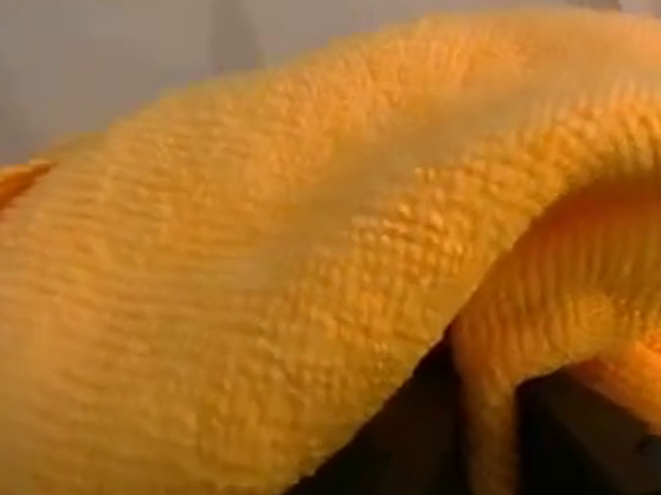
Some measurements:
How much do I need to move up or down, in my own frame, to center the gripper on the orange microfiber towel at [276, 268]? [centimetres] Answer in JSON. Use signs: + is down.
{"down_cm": -3.0}
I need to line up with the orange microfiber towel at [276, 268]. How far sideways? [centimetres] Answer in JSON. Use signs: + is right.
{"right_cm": -2.8}
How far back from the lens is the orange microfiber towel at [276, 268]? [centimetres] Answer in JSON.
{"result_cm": 7.3}
